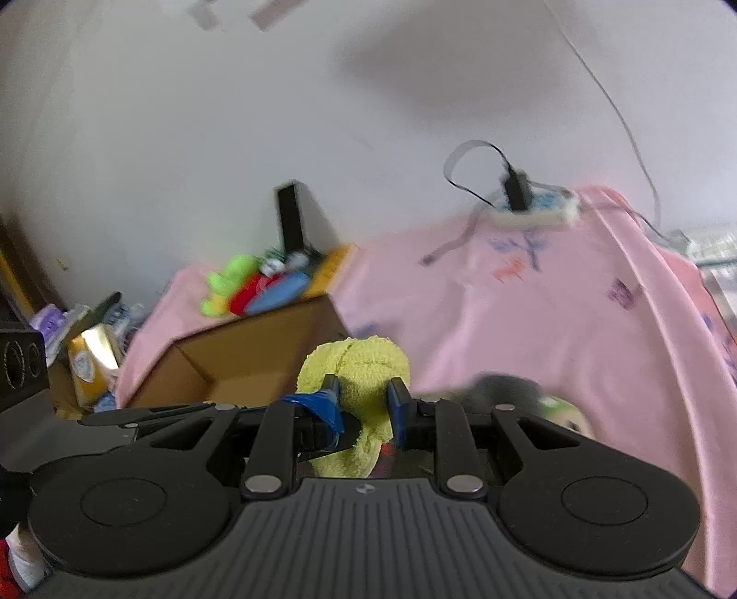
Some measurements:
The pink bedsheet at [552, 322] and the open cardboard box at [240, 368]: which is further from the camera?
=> The open cardboard box is the more distant one.
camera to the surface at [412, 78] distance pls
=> 55.2 cm from the camera.
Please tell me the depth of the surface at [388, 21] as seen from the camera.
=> Roughly 48.8 cm.
